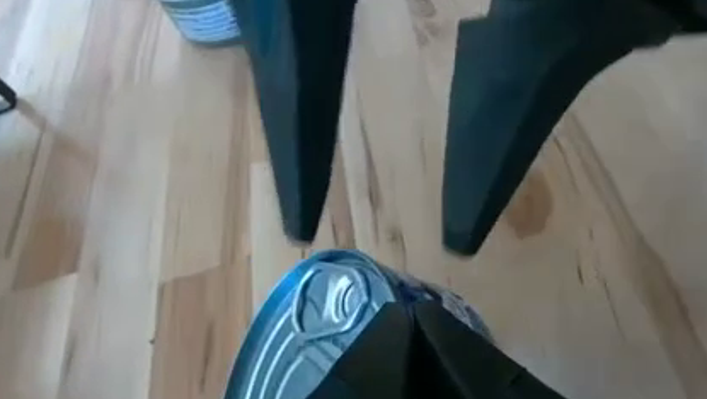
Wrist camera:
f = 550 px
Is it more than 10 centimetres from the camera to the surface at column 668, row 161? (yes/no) Yes
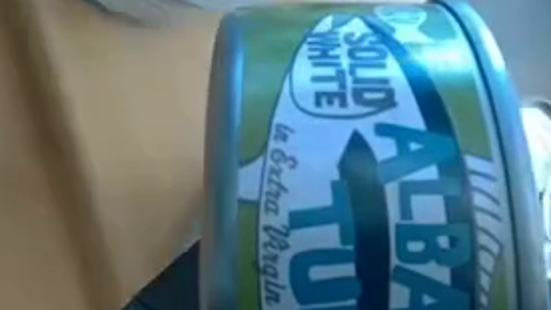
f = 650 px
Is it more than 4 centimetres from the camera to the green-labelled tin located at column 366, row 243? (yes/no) Yes
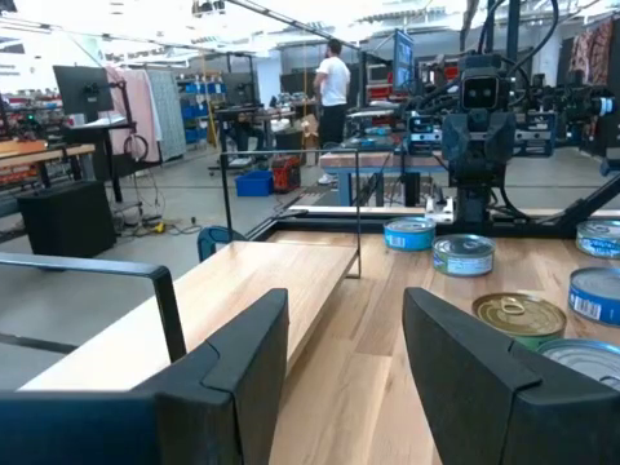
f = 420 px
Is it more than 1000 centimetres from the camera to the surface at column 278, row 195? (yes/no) No
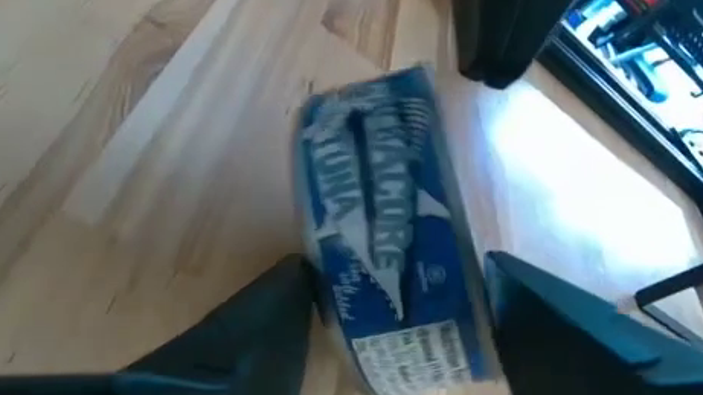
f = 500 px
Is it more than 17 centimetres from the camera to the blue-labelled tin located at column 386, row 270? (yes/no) No
